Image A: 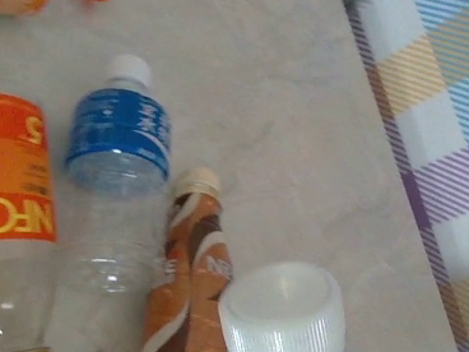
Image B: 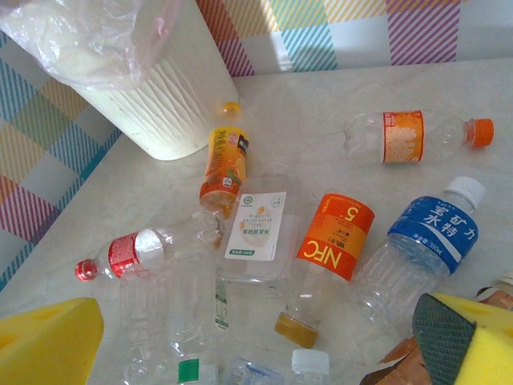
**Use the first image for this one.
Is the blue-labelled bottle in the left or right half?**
Left.

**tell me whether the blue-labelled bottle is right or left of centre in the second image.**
Right.

